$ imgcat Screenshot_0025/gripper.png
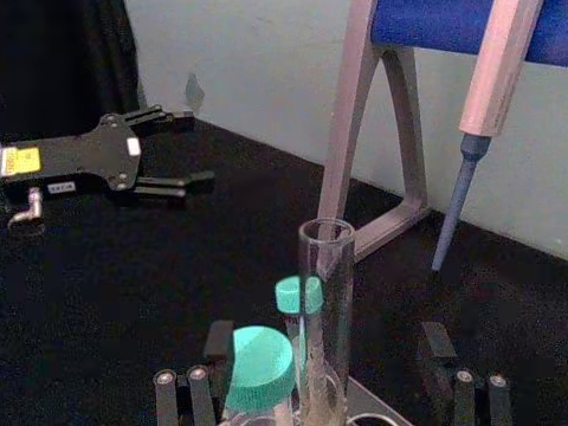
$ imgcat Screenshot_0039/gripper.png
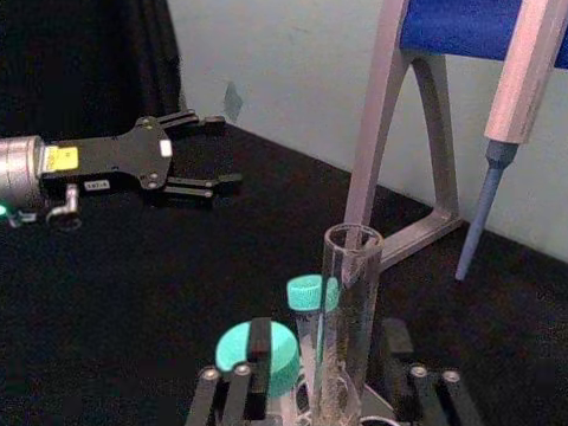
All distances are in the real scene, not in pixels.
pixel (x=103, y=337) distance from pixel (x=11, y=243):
23.1cm
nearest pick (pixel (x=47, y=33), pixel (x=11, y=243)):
pixel (x=11, y=243)
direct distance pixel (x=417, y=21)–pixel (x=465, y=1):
4.1cm
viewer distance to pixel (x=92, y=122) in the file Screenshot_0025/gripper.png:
98.5cm
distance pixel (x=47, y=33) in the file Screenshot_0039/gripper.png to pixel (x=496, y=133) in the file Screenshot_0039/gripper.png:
85.4cm
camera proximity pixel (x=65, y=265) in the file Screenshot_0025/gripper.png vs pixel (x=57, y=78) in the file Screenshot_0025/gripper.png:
pixel (x=65, y=265) in the file Screenshot_0025/gripper.png
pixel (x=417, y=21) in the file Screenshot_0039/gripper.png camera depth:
33.4cm
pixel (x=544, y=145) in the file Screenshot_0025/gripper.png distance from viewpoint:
40.3cm
